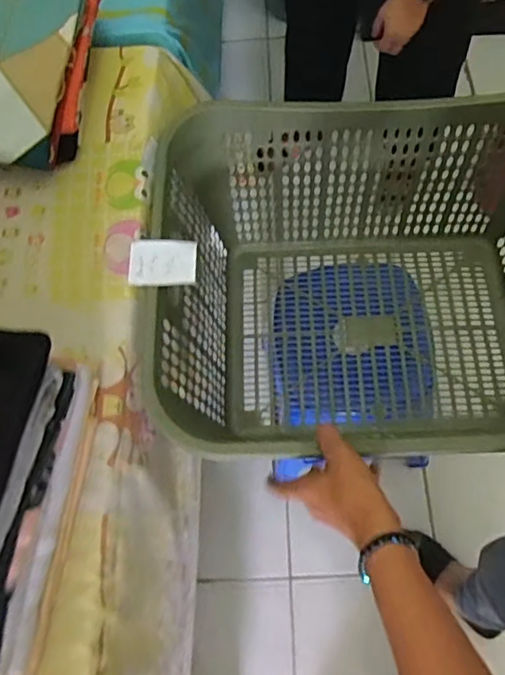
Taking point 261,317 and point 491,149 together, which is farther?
point 261,317

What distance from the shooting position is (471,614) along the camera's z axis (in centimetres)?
106.2

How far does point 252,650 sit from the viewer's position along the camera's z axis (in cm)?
124.3

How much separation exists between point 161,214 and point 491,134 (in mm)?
446

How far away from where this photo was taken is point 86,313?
1.935 ft

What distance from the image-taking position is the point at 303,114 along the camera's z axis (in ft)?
2.263

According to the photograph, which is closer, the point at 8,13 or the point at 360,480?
the point at 360,480

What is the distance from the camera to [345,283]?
91.6 centimetres

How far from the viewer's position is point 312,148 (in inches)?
29.29

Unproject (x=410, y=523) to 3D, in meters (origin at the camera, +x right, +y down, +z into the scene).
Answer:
(0.333, 0.376, 1.240)

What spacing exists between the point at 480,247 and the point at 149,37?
1.977 ft

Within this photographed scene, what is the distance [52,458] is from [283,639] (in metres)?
0.956

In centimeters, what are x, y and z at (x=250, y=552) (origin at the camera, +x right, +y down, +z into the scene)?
(0.0, 43.8, 127.8)

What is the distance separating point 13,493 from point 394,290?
64.8cm

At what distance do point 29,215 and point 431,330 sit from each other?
60.0 centimetres

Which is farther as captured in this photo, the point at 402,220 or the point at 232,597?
the point at 232,597

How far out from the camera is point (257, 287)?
0.925 meters

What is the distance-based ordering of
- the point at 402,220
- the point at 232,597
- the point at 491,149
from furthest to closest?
the point at 232,597 → the point at 402,220 → the point at 491,149

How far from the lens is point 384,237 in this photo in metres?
0.927

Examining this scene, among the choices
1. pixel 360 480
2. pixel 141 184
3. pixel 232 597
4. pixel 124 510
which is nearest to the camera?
pixel 360 480

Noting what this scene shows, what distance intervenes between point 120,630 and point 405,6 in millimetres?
927

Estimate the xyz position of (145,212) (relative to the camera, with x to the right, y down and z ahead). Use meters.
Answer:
(-0.122, -0.145, 0.633)

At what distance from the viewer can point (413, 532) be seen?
123.4 centimetres
